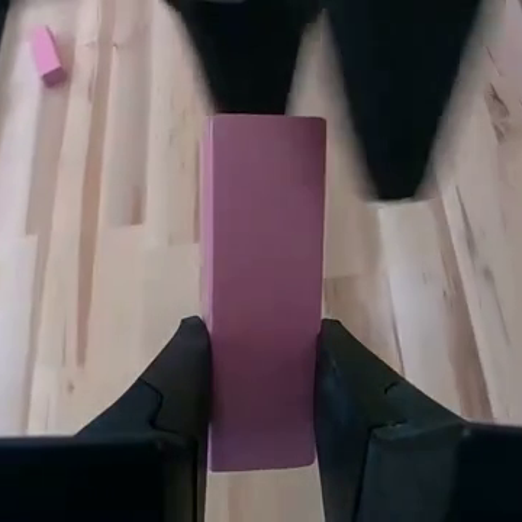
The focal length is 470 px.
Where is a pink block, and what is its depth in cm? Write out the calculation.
Location: (264, 151)
Endpoints: (263, 116), (263, 469)
Size in pixels = 469 − 116 = 353 px
True size ≈ 7.2 cm
Distance from the camera = focal length × true size ÷ size in pixels = 470 × 7.2 ÷ 353 = 9.6 cm
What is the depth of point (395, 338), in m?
0.300
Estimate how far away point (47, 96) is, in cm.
47.4
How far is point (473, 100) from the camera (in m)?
0.347
